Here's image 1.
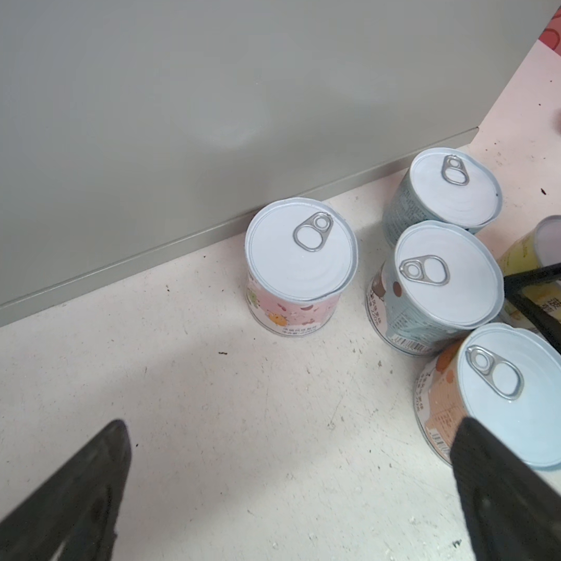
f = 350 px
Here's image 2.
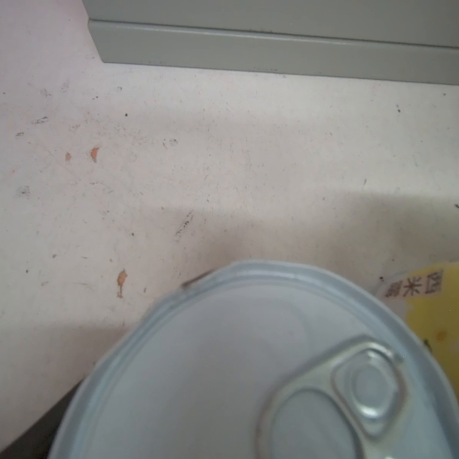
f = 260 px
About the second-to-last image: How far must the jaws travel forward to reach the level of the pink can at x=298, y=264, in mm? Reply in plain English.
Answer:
132 millimetres or so.
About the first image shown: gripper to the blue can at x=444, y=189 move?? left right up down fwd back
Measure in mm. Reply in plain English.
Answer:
The blue can at x=444, y=189 is 123 millimetres right, 0 millimetres up and 198 millimetres forward.
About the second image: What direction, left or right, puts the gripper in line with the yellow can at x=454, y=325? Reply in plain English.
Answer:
Right!
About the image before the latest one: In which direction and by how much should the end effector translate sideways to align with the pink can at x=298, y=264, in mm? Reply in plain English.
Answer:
8 millimetres right to line up with the pink can at x=298, y=264.
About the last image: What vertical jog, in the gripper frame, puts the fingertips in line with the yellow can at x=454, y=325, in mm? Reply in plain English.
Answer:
I'd say 36 millimetres up.
